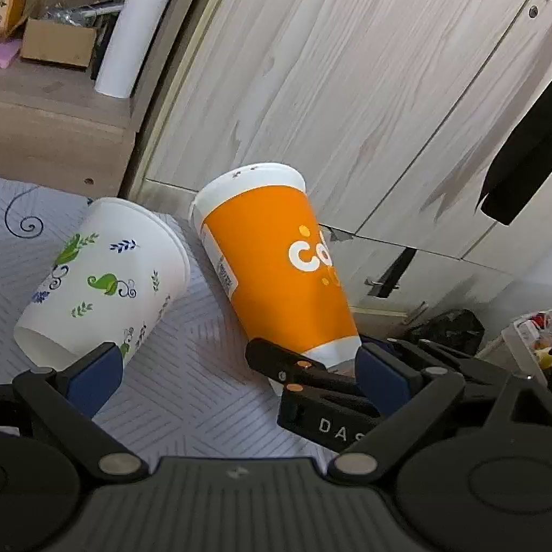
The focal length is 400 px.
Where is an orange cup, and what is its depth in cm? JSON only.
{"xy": [252, 218], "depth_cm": 24.4}
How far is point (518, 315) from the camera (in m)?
0.992
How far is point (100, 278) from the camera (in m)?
0.171
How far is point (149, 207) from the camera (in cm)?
57.5
